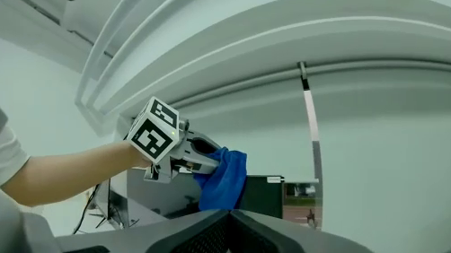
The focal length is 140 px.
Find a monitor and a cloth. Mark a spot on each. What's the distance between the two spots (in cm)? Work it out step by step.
Monitor: at (256, 196), depth ≈ 24.4 cm
Cloth: at (224, 178), depth ≈ 26.2 cm
Difference in the image plane ≈ 6.8 cm
Depth difference = 26.2 − 24.4 = 1.8 cm
Straight-line distance = √(difference in the image plane² + depth difference²) = √(6.8² + 1.8²) = 7.0 cm
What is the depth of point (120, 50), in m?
0.768
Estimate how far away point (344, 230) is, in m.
0.437
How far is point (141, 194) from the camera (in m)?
0.447
